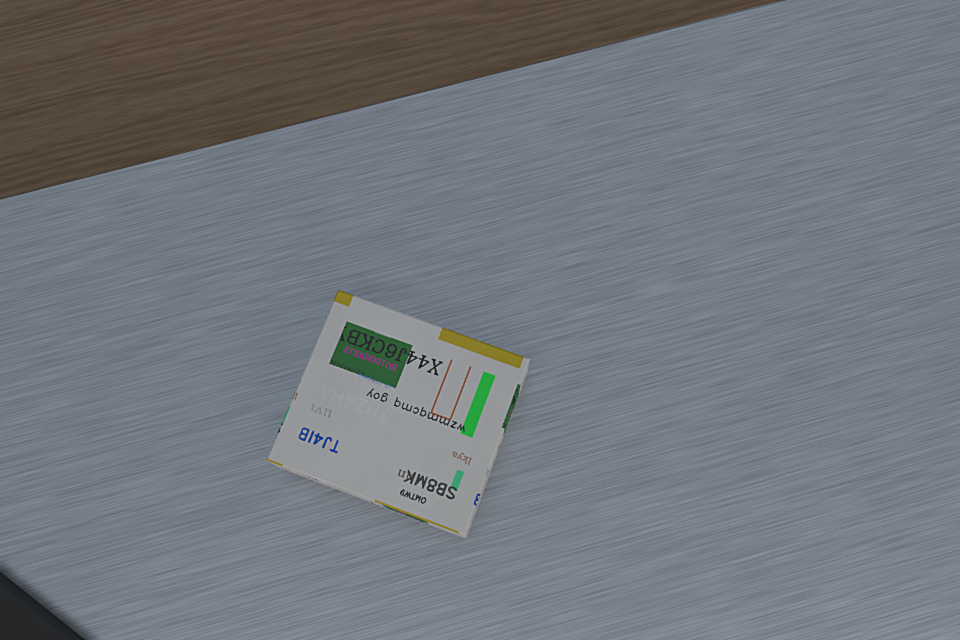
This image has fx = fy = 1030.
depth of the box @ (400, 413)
16.3 inches.
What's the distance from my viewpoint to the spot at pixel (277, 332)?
17.8 inches.
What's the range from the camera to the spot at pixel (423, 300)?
17.9 inches.
